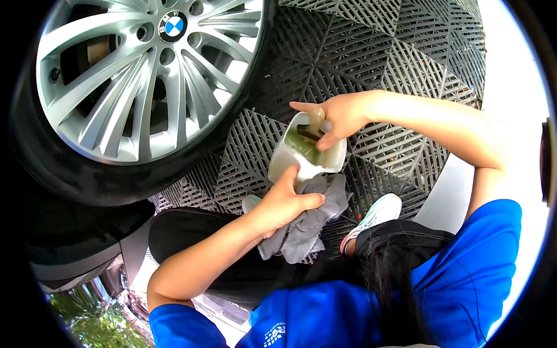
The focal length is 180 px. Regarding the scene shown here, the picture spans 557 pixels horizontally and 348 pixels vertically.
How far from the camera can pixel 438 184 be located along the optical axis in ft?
1.285

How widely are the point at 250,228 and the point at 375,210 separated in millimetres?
402

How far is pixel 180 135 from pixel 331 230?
51.4 centimetres

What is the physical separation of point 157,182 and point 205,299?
4.370ft

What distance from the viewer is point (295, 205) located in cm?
23.2

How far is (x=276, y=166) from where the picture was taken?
1.230 ft

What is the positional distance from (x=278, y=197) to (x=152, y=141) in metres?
0.265

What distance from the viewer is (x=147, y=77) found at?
0.203m

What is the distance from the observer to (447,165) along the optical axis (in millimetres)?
374

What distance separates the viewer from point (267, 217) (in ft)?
0.726

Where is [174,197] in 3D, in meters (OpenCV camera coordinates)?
(-0.552, 0.174, 0.772)

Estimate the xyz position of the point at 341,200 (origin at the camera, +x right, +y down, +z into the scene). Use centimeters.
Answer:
(9.8, 6.2, 28.3)

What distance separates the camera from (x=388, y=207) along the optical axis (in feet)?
1.461

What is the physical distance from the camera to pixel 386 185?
0.475 meters

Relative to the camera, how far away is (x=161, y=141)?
295mm

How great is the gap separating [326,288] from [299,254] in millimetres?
74

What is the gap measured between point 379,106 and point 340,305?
0.264 meters

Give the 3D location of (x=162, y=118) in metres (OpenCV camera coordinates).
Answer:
(-0.299, -0.111, 0.359)
